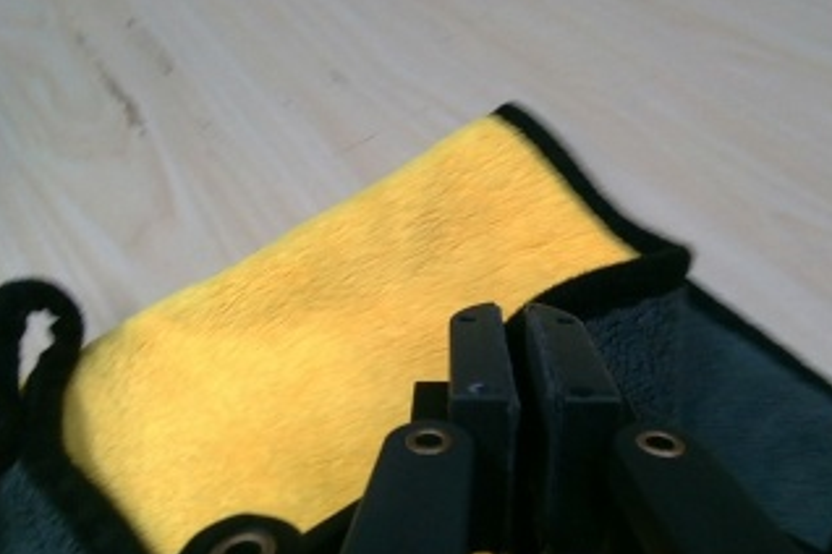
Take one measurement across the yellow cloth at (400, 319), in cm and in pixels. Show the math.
Physical size ≈ 15.3 cm
Edges: (102, 490), (588, 212)
Apparent size = √((588 - 102)² + (490 - 212)²) = 560 px
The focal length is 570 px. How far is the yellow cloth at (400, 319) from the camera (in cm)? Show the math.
Distance = focal length × physical size / apparent size = 570 × 15.3 / 560 = 15.6 cm
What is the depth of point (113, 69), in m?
0.259
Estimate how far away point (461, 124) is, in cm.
22.6
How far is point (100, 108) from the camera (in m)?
0.242
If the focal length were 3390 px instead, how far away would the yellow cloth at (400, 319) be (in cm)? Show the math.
Distance = focal length × physical size / apparent size = 3390 × 15.3 / 560 = 92.6 cm
